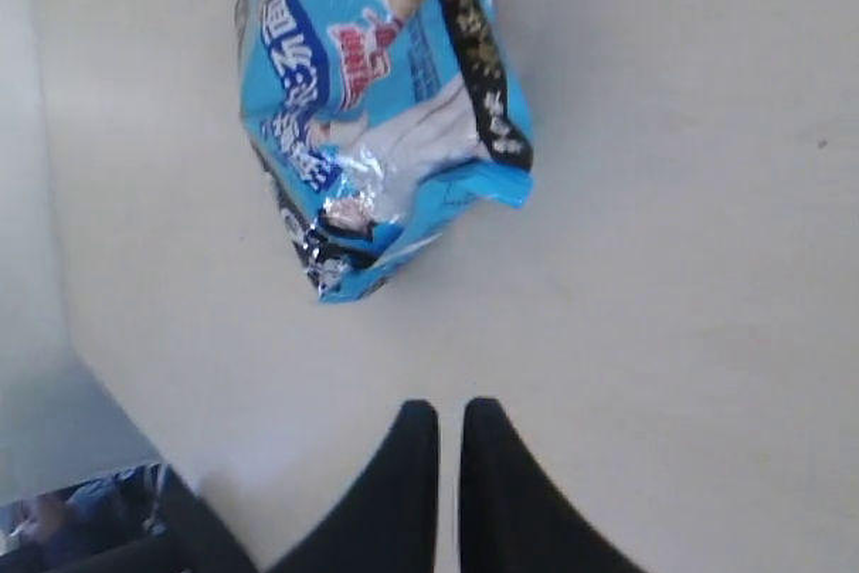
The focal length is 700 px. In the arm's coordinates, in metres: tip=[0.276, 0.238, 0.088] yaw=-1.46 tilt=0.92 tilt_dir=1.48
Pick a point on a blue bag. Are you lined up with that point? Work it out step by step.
Blue bag: pixel (386, 111)
Spot straight below the gripper: (737, 351)
Offset right in the image ≈ -0.087 m
Offset up in the image ≈ 0.058 m
Image right, in the arm's axes = (cos(yaw), sin(yaw)) = (cos(-1.46), sin(-1.46)) = (0.111, -0.994)
Image up, in the arm's axes = (-sin(yaw), cos(yaw)) = (0.994, 0.111)
Move = offset right · image right + offset up · image up = -0.087 · (0.111, -0.994) + 0.058 · (0.994, 0.111) = (0.048, 0.093) m
Target = tip + move = (0.276, 0.238) + (0.048, 0.093) = (0.324, 0.331) m
Length of the move = √(0.048² + 0.093²) = 0.105 m
Lined up (within 0.02 m)? 0.105 ≥ 0.02, so no
